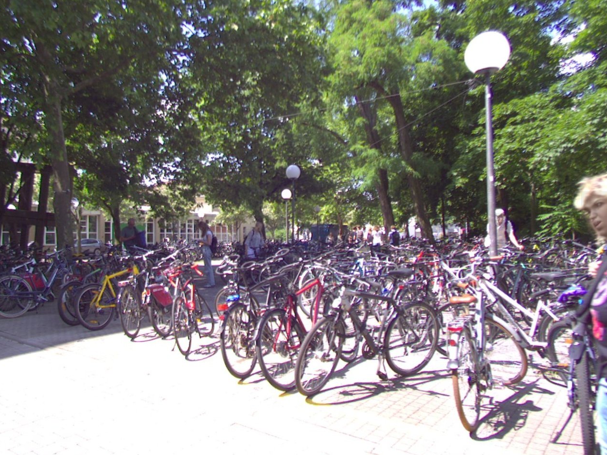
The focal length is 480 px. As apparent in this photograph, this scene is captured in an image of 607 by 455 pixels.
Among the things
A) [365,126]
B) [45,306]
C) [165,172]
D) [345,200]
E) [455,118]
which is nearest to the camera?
[45,306]

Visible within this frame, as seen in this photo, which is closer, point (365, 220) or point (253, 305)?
point (253, 305)

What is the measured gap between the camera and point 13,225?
59.8 feet

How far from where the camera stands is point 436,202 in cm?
3115

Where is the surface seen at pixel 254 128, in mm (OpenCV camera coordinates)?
(-1484, -2940, 14479)

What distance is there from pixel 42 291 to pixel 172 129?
9627 mm

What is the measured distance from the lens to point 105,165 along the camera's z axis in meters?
18.5

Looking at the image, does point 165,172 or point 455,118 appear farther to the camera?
point 455,118

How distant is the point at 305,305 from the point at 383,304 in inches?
114

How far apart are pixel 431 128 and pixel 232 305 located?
22974mm

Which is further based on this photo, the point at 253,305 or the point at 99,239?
the point at 99,239

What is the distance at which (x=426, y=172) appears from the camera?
23937 millimetres

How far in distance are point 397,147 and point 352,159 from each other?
459 cm

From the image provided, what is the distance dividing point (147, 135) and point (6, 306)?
10003 mm

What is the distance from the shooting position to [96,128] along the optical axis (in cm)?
1887

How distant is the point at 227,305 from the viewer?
31.7ft

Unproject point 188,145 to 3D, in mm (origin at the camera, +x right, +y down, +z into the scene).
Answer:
(-4375, -3051, 17833)

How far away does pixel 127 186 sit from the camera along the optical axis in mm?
18030

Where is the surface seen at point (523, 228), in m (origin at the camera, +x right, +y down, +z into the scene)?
(13.37, 0.04, 31.70)

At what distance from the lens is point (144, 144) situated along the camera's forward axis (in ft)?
62.7

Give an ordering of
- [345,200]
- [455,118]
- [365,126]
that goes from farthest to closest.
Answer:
[345,200]
[365,126]
[455,118]

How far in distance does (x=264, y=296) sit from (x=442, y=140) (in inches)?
864

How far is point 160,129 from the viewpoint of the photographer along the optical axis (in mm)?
18616
